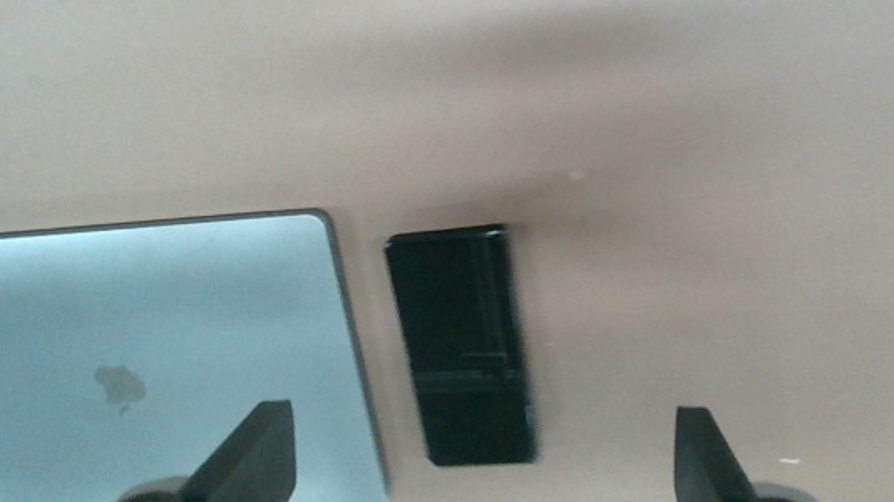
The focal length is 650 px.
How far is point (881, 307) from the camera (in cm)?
37.6
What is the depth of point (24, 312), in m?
0.398
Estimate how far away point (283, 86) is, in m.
0.354
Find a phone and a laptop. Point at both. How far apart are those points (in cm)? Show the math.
Phone: pixel (461, 348), depth ≈ 38.9 cm
Laptop: pixel (164, 352), depth ≈ 40.0 cm
Offset across the image ≈ 18.6 cm
Depth offset = 40.0 - 38.9 = 1.1 cm
Straight-line distance = sqrt(offset across the image^2 + depth offset^2) = sqrt(18.6^2 + 1.1^2) = 18.6 cm
